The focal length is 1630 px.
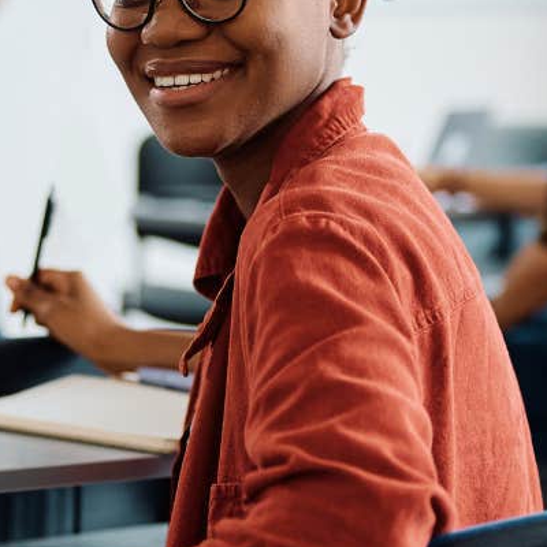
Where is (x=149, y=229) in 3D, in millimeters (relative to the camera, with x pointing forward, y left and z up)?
(3780, 288, 103)

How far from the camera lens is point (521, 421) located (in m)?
1.26

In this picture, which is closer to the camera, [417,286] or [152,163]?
[417,286]

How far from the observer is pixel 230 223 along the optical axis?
4.70 feet

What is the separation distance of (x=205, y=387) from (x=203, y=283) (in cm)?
26

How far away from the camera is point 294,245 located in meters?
1.06

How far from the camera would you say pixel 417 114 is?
669cm

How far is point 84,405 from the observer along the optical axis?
1.67 meters

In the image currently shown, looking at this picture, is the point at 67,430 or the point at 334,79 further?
the point at 67,430

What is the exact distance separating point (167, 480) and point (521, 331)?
71.4 inches

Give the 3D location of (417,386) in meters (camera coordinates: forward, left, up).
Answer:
(1.08, -0.10, -0.07)

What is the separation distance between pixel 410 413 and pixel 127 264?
207 inches

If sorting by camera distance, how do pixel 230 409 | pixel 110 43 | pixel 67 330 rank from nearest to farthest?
pixel 230 409
pixel 110 43
pixel 67 330

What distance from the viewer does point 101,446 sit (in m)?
1.56

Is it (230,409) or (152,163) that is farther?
(152,163)

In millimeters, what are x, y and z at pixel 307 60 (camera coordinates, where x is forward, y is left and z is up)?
(1287, -27, 169)

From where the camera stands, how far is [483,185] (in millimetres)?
3562

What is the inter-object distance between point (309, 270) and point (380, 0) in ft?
1.81

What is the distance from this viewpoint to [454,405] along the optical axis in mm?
1144

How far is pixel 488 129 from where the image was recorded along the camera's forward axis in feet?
17.5

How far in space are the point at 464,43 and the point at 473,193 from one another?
3.30 metres

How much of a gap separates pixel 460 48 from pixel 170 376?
5.12 m

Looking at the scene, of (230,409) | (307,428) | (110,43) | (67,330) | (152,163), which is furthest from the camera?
(152,163)
